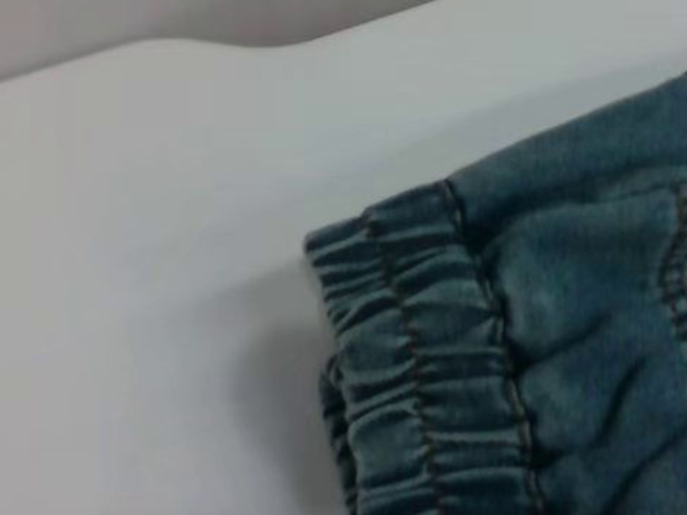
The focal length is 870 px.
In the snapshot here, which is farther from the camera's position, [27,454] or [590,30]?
[590,30]

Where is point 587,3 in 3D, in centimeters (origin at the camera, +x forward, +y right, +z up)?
(29.4, 7.9, 8.2)

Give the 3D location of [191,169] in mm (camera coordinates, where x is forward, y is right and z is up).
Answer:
(264, -46, 27)

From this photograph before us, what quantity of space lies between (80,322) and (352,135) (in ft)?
0.32

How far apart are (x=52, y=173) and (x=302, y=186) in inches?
3.09

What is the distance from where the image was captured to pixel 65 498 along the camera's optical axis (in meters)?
0.21

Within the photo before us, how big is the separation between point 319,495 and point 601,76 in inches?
6.11

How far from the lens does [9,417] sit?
0.22 m

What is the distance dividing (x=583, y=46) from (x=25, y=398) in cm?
19.7

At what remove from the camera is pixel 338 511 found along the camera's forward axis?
0.21 metres

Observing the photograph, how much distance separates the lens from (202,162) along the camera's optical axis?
265 millimetres

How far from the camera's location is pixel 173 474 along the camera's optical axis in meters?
0.21

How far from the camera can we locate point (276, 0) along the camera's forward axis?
31.2 centimetres

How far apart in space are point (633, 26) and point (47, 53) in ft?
0.62

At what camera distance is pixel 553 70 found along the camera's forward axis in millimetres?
277

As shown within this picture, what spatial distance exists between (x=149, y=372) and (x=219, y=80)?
0.11 meters

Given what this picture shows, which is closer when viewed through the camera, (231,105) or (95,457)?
(95,457)

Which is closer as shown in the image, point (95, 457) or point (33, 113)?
point (95, 457)

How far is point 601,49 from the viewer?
0.28 meters

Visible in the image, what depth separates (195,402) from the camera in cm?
22.3

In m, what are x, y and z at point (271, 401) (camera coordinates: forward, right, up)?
(0.222, -0.019, -0.037)
